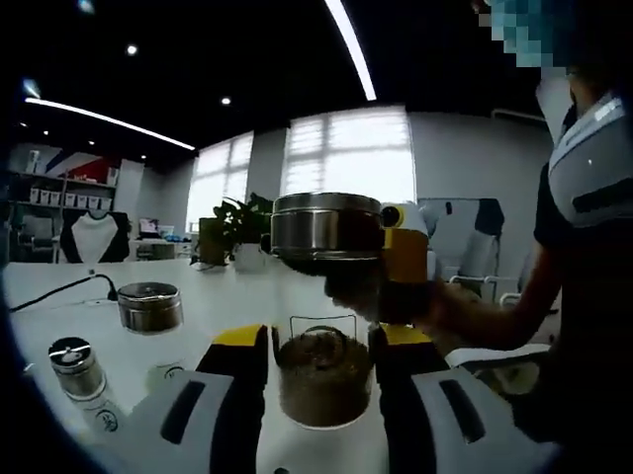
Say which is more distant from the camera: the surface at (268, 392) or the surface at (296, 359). the surface at (268, 392)
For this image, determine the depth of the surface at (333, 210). 8 cm
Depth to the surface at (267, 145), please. 285 cm
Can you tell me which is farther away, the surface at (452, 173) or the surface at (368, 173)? the surface at (368, 173)
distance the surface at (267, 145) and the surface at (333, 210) 319 cm
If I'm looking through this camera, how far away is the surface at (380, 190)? 231 cm
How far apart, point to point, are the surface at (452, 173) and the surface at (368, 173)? 101 cm
